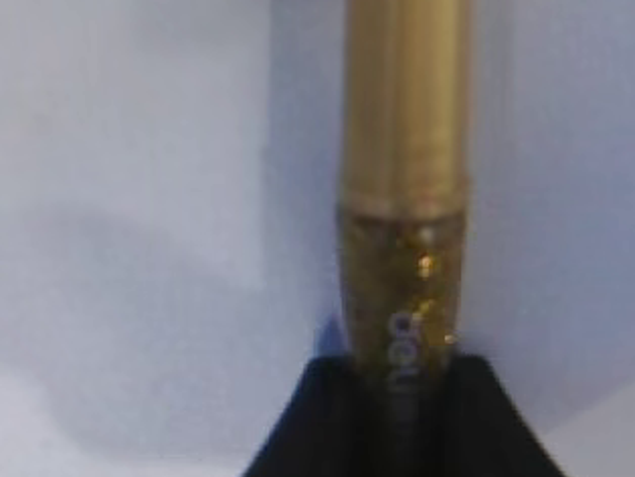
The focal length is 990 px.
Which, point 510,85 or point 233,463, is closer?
point 510,85

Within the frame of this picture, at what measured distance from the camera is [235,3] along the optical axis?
10.4 centimetres

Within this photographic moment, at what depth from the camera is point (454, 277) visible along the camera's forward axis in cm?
10.7

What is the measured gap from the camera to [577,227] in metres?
0.112

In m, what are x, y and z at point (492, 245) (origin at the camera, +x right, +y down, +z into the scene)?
(0.020, 0.001, 0.113)

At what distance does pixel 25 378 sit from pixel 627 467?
0.075m

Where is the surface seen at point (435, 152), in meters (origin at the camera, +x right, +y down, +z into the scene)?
(0.012, -0.009, 0.101)

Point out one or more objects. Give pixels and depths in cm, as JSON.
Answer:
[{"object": "gold glitter glue pen", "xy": [407, 136], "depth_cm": 10.0}]

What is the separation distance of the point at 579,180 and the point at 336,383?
35 millimetres

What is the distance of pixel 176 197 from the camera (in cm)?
11.3

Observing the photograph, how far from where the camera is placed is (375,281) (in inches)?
4.14

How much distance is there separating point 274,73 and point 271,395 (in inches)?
1.58

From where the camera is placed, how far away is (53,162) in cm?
11.2

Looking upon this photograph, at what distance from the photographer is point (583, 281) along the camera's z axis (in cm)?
11.4

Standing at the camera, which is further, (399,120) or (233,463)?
(233,463)

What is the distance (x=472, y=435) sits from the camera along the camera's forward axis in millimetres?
97
